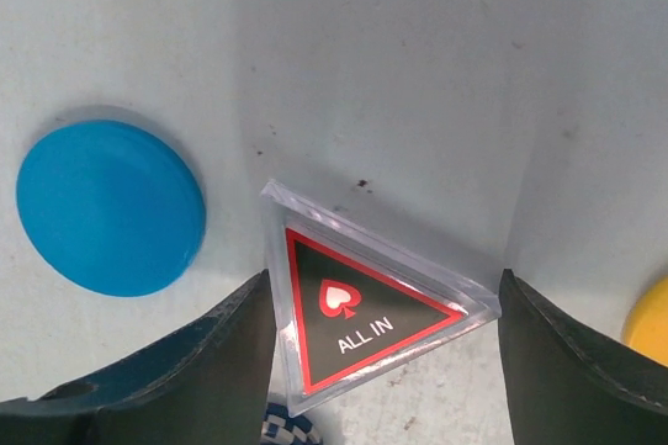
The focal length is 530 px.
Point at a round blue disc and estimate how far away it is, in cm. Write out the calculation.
Pixel: (107, 191)
Edge pixels: (22, 163), (196, 250)
Apparent span = √((196 − 22)² + (250 − 163)²) = 195 px
True span ≈ 5.0 cm
Depth = focal length × true span ÷ apparent span = 530 × 5.0 ÷ 195 = 13.6 cm
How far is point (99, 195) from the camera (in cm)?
14.3
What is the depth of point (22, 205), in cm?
14.3
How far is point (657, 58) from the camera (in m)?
0.127
